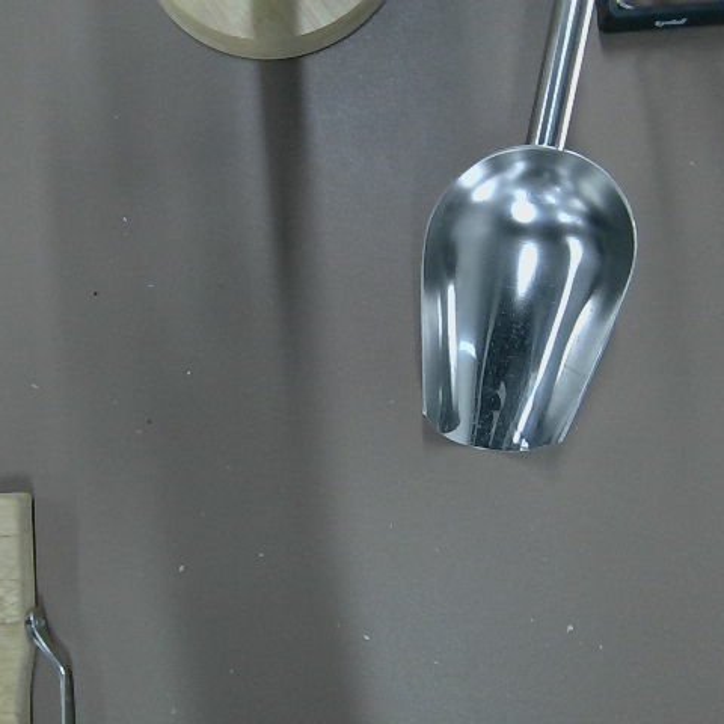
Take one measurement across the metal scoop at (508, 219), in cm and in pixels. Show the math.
Real span ≈ 9.3 cm
Endpoints: (435, 210), (634, 237)
Span in the image = sqrt((634 - 435)^2 + (237 - 210)^2) = 201 px
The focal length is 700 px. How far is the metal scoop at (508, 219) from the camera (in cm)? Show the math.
Depth = focal length * real span / span in the image = 700 * 9.3 / 201 = 32.4 cm
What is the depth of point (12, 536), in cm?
36.1
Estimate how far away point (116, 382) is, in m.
0.378
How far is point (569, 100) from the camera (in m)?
0.324
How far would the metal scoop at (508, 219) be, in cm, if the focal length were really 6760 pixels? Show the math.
Depth = focal length * real span / span in the image = 6760 * 9.3 / 201 = 312.8 cm
